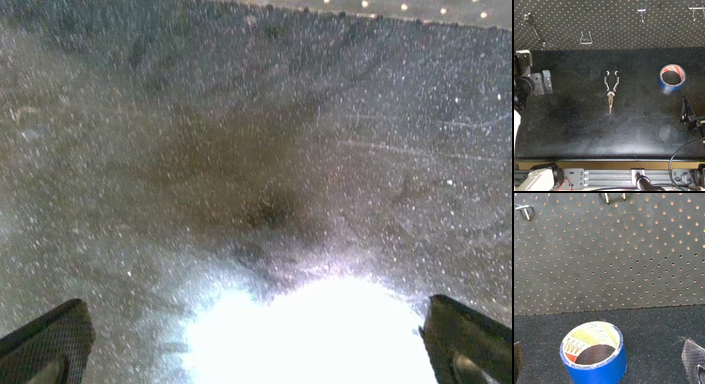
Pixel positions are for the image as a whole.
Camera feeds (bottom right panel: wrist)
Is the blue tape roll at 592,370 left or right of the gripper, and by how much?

My estimate is 13 millimeters to the left.

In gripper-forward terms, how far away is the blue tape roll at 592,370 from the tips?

About 64 millimeters, forward only.

